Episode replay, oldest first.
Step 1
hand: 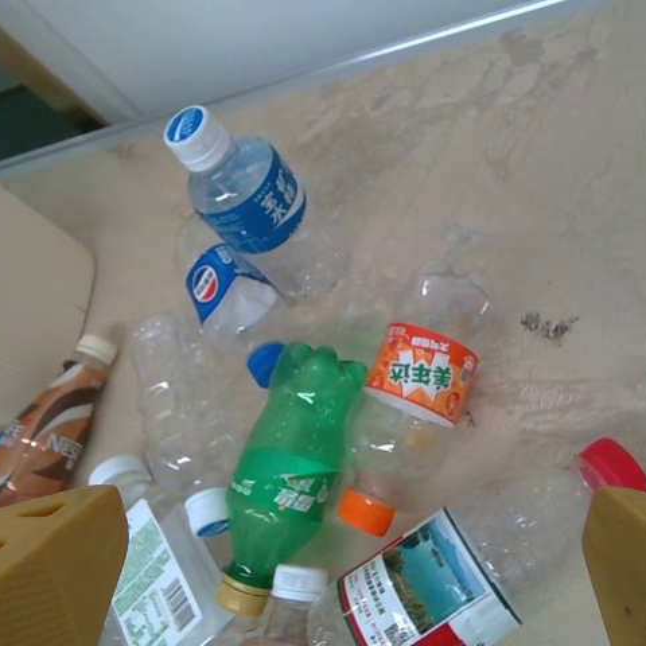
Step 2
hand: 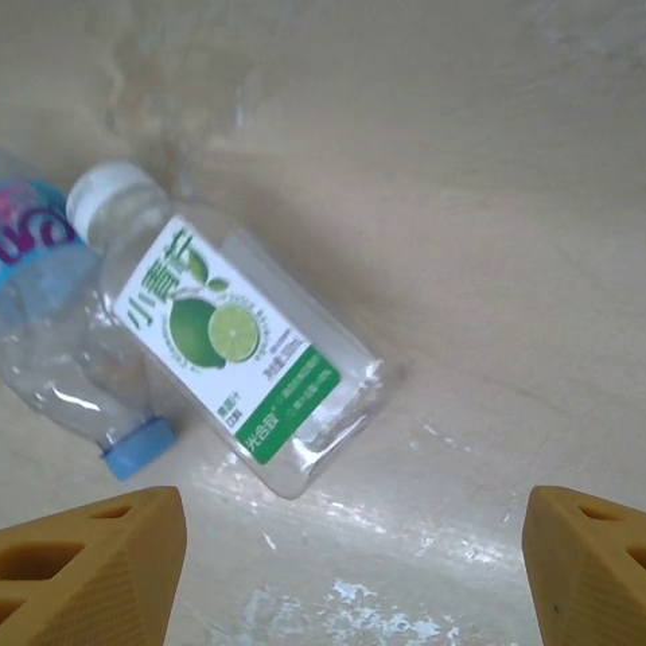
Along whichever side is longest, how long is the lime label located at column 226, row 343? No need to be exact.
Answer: About 9 centimeters.
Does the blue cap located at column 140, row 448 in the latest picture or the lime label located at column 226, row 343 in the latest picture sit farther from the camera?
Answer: My answer is the blue cap.
